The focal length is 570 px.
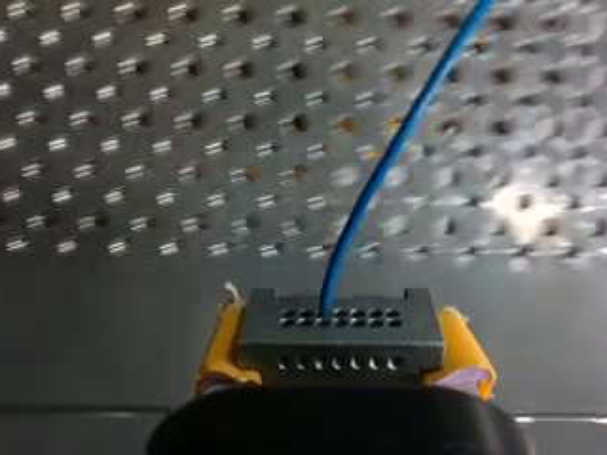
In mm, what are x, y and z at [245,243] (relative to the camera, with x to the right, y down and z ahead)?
(-23, 6, 229)

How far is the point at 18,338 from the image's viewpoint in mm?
236

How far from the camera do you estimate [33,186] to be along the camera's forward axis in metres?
0.23

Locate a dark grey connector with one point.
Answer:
[340,336]

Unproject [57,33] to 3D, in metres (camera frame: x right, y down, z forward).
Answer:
(-0.092, -0.073, 0.223)

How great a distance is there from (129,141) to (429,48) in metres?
0.12

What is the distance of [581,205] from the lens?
22.4 cm

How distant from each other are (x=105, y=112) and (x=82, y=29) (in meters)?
0.03

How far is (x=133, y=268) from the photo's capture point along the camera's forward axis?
23.2 cm

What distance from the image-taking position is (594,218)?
0.23 meters

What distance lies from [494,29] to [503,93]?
0.080 ft

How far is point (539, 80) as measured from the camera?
0.22 meters

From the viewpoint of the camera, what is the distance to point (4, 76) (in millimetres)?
225

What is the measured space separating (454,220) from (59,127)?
0.16 meters

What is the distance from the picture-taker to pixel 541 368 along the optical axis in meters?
0.23
